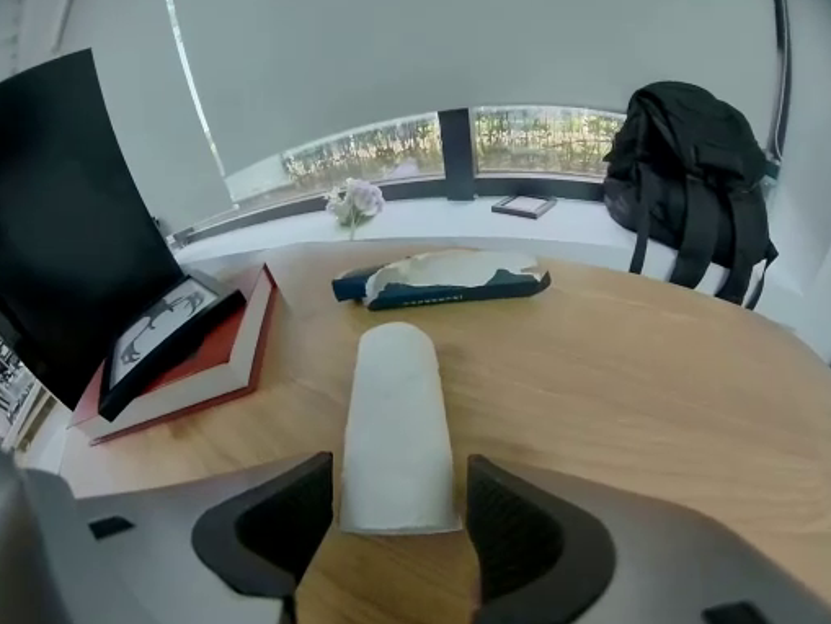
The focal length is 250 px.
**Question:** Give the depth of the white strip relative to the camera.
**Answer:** 97 mm.

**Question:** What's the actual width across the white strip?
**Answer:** 42 mm.

